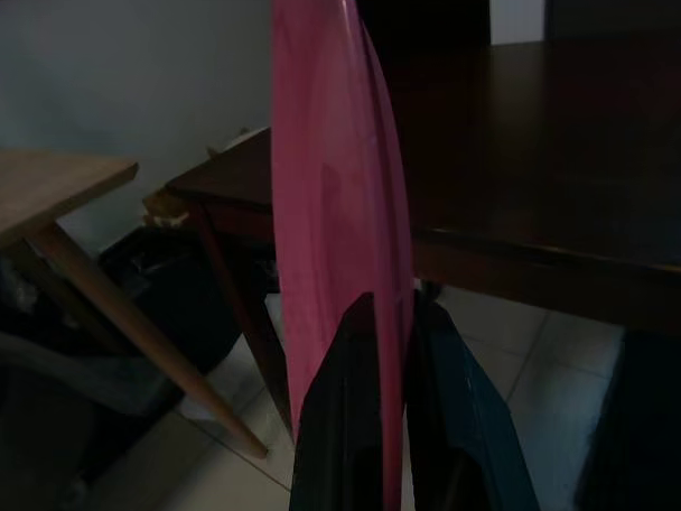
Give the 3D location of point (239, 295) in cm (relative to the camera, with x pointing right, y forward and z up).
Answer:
(-14.7, 66.1, -5.7)

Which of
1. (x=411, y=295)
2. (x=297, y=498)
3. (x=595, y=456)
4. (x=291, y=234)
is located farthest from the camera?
(x=595, y=456)

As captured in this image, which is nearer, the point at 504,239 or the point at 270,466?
the point at 504,239

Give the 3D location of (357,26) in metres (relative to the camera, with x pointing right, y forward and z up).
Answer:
(0.003, 0.070, 0.036)

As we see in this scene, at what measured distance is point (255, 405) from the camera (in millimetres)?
1057

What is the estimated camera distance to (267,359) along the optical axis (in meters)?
0.729

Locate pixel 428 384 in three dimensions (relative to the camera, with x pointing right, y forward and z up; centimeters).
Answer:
(1.4, 7.2, -2.0)

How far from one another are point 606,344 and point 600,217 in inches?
31.03

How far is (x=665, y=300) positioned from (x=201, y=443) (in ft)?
3.167

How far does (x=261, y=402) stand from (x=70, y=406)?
392mm

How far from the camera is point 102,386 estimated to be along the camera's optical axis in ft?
3.312

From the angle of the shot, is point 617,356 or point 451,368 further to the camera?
point 617,356

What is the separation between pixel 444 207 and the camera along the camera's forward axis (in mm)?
384

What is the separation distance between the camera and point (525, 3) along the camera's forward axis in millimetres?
1065

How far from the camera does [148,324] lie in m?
0.761

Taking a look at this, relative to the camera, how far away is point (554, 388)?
0.920 metres

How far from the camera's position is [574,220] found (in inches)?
12.78

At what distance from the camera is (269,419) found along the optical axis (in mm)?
1015

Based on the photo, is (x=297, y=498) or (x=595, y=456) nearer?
(x=297, y=498)

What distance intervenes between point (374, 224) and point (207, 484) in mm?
1006

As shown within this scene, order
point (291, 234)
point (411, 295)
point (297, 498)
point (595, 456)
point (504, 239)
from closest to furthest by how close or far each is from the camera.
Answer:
1. point (297, 498)
2. point (411, 295)
3. point (291, 234)
4. point (504, 239)
5. point (595, 456)

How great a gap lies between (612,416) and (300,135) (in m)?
0.924

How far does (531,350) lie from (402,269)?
3.408 feet
